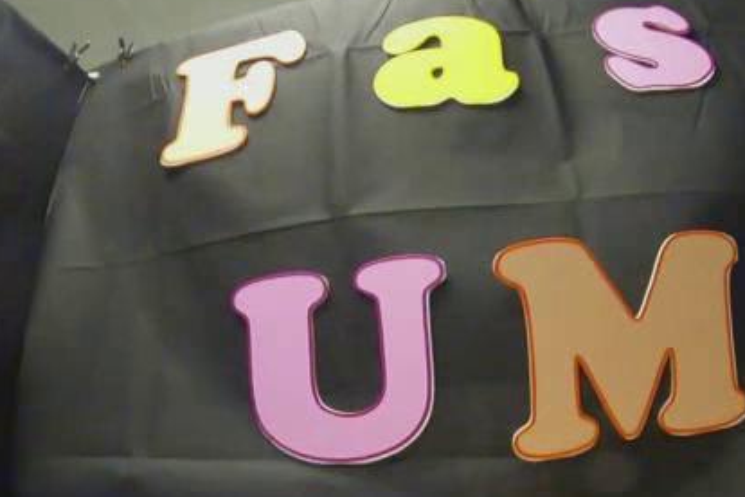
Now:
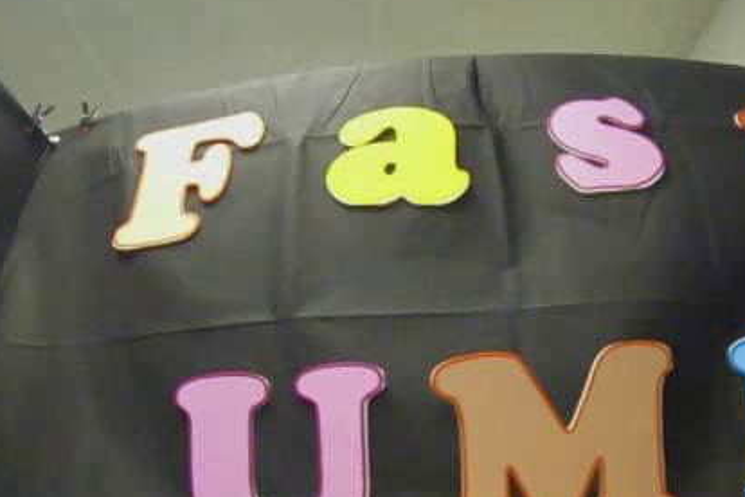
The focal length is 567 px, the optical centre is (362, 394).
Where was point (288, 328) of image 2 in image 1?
[344, 226]
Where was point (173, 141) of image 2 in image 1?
[215, 62]
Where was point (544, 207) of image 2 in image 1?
[596, 105]
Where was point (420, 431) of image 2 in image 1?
[483, 322]
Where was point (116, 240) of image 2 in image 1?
[163, 158]
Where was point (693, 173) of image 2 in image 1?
[743, 75]
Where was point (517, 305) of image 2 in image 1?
[576, 195]
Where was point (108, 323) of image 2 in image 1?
[160, 237]
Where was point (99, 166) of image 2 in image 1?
[141, 94]
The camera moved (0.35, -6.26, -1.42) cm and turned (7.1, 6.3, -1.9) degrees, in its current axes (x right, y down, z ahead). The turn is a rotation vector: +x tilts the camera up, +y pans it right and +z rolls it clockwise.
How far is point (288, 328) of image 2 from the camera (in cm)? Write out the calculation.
Match in image 1: (344, 226)
Lens distortion: too large to triangulate
Estimated depth ≈ 78.0 cm
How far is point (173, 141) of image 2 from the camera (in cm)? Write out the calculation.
Match in image 1: (215, 62)
Lens distortion: too large to triangulate
Estimated depth ≈ 89.9 cm
